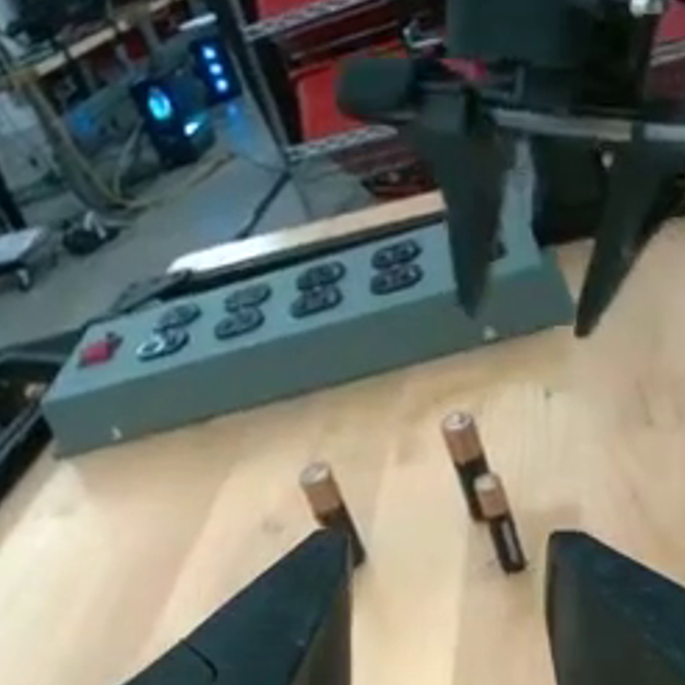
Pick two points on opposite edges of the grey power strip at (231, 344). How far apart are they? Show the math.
Actual size ≈ 33.0 cm
Edge pixels: (44, 394), (550, 260)
Size in the image = sqrt((550 - 44)^2 + (394 - 260)^2) = 523 px
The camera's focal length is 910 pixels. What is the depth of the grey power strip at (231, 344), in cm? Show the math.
Depth = focal length * actual size / size in the image = 910 * 33.0 / 523 = 57.4 cm
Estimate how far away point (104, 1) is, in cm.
519.0
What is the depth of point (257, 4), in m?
2.661
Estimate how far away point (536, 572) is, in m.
0.365
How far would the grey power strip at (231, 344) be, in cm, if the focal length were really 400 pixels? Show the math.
Depth = focal length * actual size / size in the image = 400 * 33.0 / 523 = 25.2 cm
